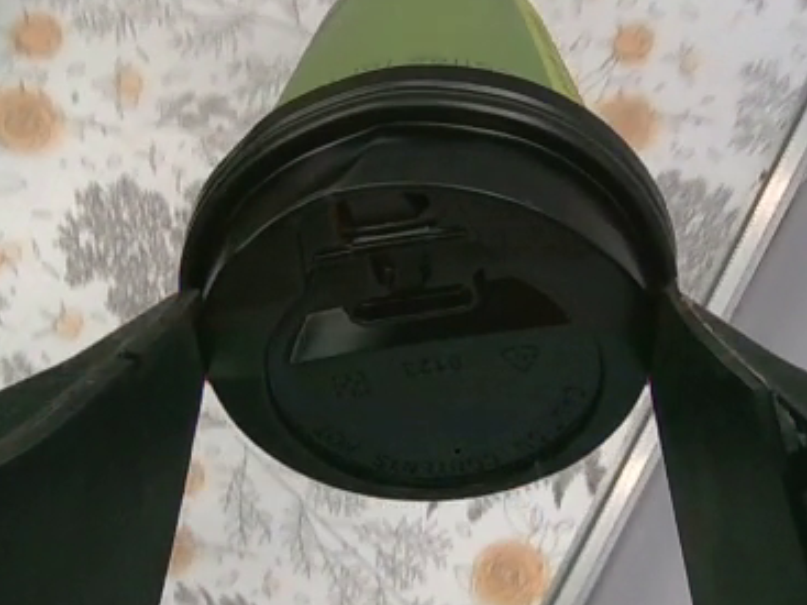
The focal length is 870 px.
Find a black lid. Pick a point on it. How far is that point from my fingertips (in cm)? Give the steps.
Where the fingertips would meet: pixel (430, 312), depth ≈ 14.9 cm
Black lid: pixel (429, 251), depth ≈ 13.3 cm
Ahead = object depth - fingertip depth = 13.3 - 14.9 = -1.6 cm
Right of the fingertips ≈ 0.0 cm
Down from the fingertips ≈ -1.1 cm
Straight-line distance = sqrt(ahead^2 + right^2 + down^2) = sqrt((-1.6)^2 + 0.0^2 + (-1.1)^2) = 1.9 cm
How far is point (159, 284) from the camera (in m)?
0.410
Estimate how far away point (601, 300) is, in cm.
13.9
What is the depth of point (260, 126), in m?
0.141
